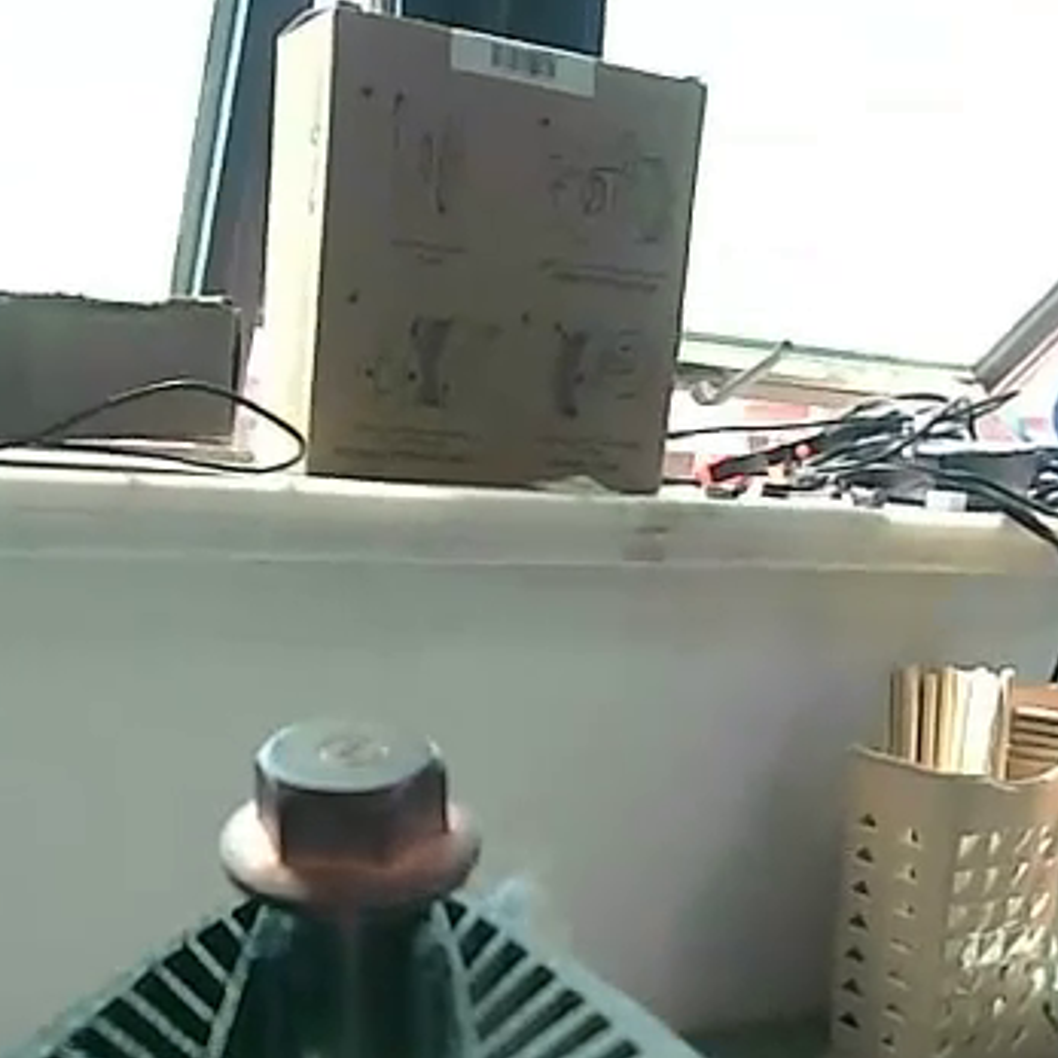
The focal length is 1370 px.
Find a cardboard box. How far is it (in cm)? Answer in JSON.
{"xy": [483, 196], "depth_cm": 56.9}
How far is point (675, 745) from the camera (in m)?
0.646
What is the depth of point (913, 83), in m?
1.254
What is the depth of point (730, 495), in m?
0.635
